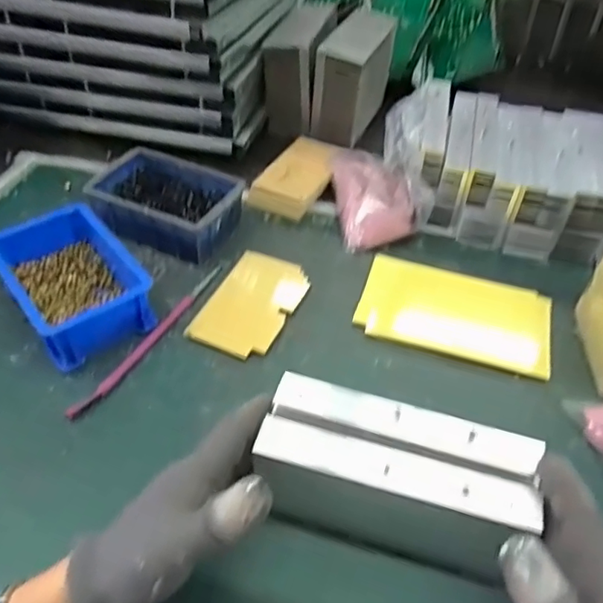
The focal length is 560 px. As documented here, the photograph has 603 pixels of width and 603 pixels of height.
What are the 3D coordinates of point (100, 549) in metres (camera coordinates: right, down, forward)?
(-0.104, 0.128, 0.287)

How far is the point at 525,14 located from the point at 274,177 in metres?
0.600

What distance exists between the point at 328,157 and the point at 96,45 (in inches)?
12.53

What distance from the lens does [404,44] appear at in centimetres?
92.4

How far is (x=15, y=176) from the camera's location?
67.6 centimetres

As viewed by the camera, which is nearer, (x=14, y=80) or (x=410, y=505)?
(x=410, y=505)

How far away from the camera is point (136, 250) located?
1.890ft

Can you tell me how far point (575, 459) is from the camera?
0.433m

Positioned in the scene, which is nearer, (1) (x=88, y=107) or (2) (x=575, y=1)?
(1) (x=88, y=107)

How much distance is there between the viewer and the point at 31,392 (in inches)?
17.81

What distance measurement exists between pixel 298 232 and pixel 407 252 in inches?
4.76

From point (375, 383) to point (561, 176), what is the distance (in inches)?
11.62

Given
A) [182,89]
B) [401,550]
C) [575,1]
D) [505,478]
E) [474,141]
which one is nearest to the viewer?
[505,478]

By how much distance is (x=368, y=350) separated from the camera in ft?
1.635

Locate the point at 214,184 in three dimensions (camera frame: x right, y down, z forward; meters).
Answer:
(-0.096, -0.128, 0.613)

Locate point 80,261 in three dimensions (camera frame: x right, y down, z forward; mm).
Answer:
(-217, -39, 547)

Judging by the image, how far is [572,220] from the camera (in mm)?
576

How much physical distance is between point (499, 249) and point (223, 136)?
1.146 ft

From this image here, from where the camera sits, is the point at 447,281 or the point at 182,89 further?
the point at 182,89

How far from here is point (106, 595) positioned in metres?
0.267

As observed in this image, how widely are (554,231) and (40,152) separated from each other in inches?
25.63

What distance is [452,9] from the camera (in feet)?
3.466

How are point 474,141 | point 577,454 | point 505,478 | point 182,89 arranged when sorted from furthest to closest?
point 182,89 > point 474,141 > point 577,454 > point 505,478
